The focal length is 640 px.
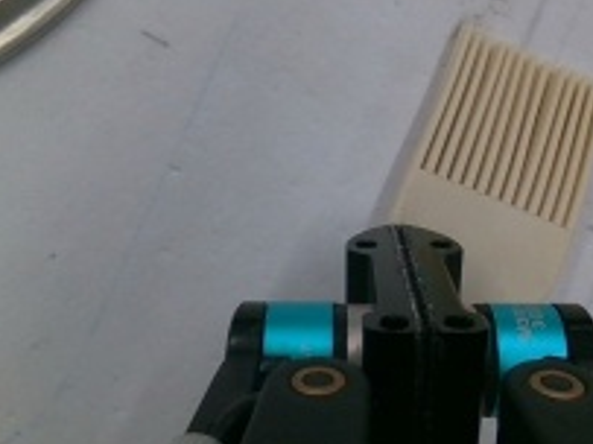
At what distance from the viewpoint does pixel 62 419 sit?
11.2 centimetres

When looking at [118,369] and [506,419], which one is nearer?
[506,419]

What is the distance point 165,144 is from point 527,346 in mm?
73

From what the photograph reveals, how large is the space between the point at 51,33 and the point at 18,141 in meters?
0.02

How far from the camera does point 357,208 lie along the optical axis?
11.5 cm

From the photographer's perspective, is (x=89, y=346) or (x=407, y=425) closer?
(x=407, y=425)

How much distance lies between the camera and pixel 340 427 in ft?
0.20

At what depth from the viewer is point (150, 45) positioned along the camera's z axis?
4.63 inches

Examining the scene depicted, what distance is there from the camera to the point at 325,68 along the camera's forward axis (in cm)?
11.7

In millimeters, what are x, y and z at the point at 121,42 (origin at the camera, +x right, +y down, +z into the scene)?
(-31, -32, 117)

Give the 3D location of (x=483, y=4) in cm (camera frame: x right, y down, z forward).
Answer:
(3.5, -4.1, 11.8)

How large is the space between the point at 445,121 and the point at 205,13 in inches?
1.87

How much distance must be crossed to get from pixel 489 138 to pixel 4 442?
0.10 m

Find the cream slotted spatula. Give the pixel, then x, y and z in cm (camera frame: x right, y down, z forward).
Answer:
(498,150), at (3.7, -1.3, 11.5)

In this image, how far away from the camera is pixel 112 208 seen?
0.12 m

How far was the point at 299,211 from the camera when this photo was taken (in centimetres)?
11.5

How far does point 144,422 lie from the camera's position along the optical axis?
11.2 cm
